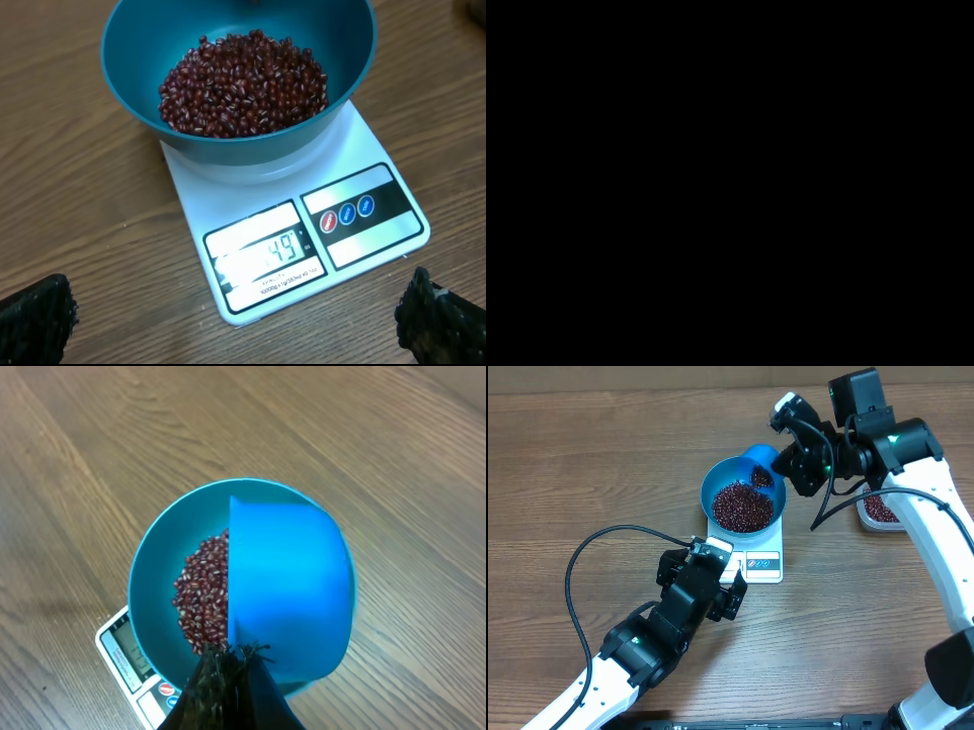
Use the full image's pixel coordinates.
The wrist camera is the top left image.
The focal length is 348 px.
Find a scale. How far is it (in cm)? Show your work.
Pixel: (372, 155)
Opposite edges: (193, 238), (395, 167)
Apparent size = √((395 - 193)² + (238 - 167)²) = 214 px
Real size ≈ 15.0 cm
Distance from the camera = focal length · real size / apparent size = 348 · 15.0 / 214 = 24.4 cm
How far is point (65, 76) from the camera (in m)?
0.344
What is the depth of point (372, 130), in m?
0.286
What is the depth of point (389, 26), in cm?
33.8
